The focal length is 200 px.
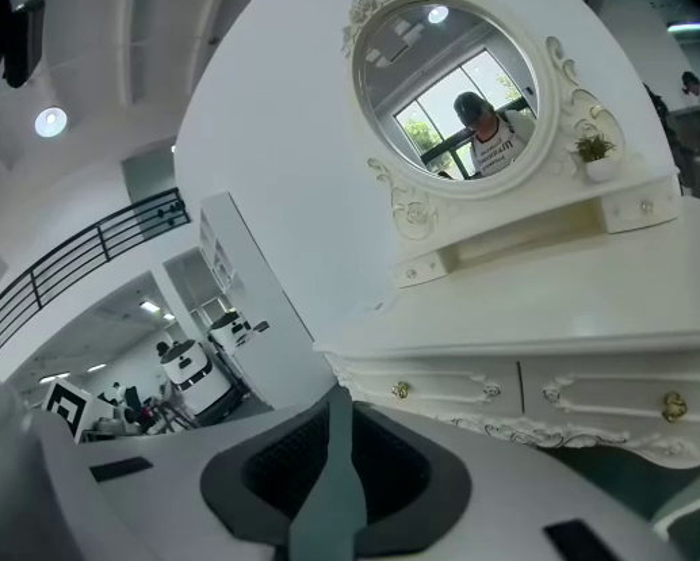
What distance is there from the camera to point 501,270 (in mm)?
379

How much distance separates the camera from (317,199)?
2.897 ft

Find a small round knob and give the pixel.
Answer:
[676, 407]

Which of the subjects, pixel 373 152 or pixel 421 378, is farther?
pixel 373 152

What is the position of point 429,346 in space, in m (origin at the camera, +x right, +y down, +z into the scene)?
(0.118, 0.095, 0.280)

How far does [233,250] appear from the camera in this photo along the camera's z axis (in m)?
1.429

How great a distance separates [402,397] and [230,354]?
4.425 feet

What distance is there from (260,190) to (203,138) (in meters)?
1.088

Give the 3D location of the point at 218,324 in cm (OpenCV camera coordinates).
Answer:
(-171.5, 55.2, 234.4)

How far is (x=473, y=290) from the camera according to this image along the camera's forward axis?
1.213 feet

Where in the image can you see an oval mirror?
(451,76)

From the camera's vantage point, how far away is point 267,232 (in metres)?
1.341

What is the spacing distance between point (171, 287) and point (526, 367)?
3781 mm

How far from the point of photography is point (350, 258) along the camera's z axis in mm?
915

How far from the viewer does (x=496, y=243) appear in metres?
0.489

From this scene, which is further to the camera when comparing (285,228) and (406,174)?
(285,228)

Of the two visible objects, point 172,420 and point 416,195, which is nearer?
point 416,195

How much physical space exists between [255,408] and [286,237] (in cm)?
194.2

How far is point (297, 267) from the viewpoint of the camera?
1.281 metres
